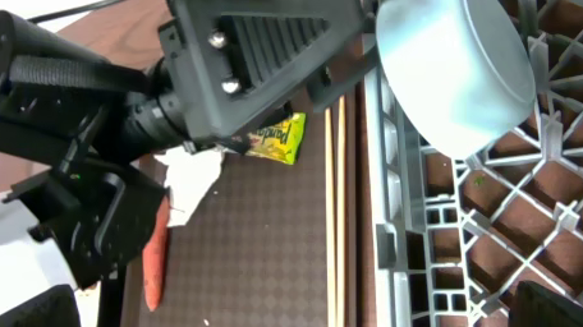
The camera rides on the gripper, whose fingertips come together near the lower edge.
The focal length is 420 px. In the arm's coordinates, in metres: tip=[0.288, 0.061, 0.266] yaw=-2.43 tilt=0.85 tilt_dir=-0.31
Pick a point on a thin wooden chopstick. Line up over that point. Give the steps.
Thin wooden chopstick: at (330, 143)
Going straight down, the gripper lands at: (479, 294)
Error right in the image ≈ -0.125 m
Error up in the image ≈ 0.140 m
Image right, in the arm's axes = (cos(yaw), sin(yaw)) = (cos(-2.43), sin(-2.43)) = (-0.757, -0.653)
Image up, in the arm's axes = (-sin(yaw), cos(yaw)) = (0.653, -0.757)
Move = error right * image right + error up * image up = -0.125 * (-0.757, -0.653) + 0.140 * (0.653, -0.757) = (0.186, -0.024) m
Goal = tip + move = (0.288, 0.061) + (0.186, -0.024) = (0.474, 0.037) m
Distance to move = sqrt(0.186^2 + (-0.024)^2) = 0.188 m
Lined up before the move (within 0.02 m)? 0.188 >= 0.02, so no
